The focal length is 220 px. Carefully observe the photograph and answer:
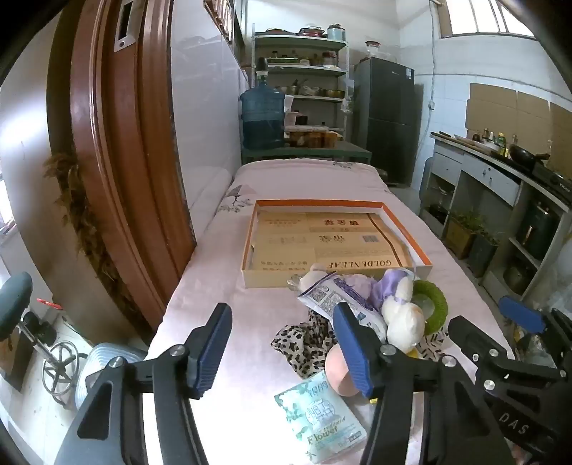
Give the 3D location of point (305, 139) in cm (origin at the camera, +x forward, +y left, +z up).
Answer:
(120.9, -13.2, 66.8)

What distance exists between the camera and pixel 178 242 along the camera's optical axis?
1.067 ft

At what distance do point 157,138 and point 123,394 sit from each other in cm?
29.5

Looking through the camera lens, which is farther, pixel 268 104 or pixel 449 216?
pixel 449 216

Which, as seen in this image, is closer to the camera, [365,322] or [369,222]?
[365,322]

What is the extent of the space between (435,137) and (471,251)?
0.85 meters

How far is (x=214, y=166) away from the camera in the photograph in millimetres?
545

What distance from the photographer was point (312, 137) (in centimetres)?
119.7

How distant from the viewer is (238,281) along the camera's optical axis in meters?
0.32

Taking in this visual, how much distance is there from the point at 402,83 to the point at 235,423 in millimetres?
2713

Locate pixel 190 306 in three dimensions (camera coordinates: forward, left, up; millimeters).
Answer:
(274, 127, -77)

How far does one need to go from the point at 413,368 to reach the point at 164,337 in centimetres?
26.8

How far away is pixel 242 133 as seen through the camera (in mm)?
1204

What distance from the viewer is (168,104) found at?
0.784ft

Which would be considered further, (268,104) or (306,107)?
(306,107)

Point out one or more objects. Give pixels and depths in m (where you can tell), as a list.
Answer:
- blue water jug (262, 114)
- white plush toy (402, 322): 0.169 m
- white-purple tissue pack (330, 293): 0.216 m
- peach ball (338, 368): 0.160 m
- empty orange-rimmed cardboard tray (252, 230)
- dark fridge (387, 118): 1.833 m

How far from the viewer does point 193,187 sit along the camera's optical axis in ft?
1.27

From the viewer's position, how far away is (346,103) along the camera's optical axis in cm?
186.2
